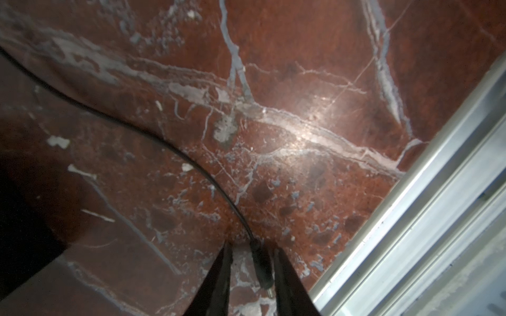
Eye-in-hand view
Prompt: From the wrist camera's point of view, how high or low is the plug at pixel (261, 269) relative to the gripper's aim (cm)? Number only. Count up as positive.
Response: -0.5

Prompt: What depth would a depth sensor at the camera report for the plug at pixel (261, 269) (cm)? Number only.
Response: 9.5

